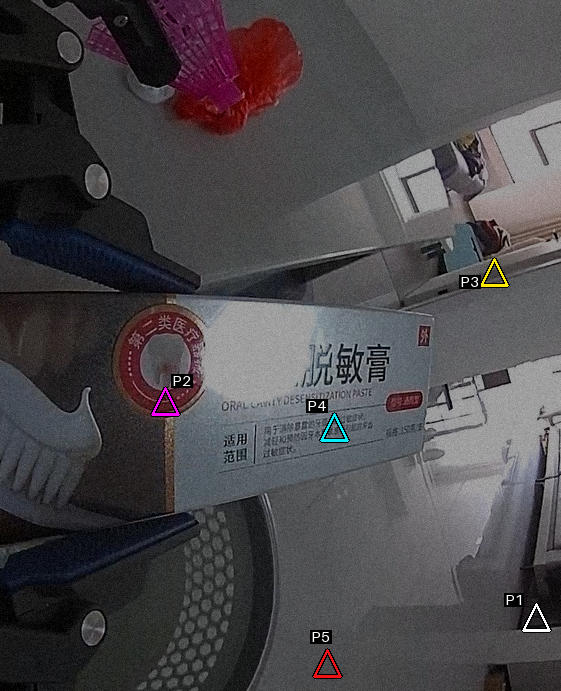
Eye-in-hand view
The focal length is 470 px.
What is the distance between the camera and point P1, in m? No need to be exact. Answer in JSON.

{"answer_m": 3.2}

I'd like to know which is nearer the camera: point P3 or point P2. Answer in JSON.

{"answer": "point P2"}

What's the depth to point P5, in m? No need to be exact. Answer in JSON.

{"answer_m": 1.4}

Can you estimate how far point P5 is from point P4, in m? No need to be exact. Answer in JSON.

{"answer_m": 1.6}

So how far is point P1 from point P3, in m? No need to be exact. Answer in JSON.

{"answer_m": 3.1}

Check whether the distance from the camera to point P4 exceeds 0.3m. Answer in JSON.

{"answer": false}

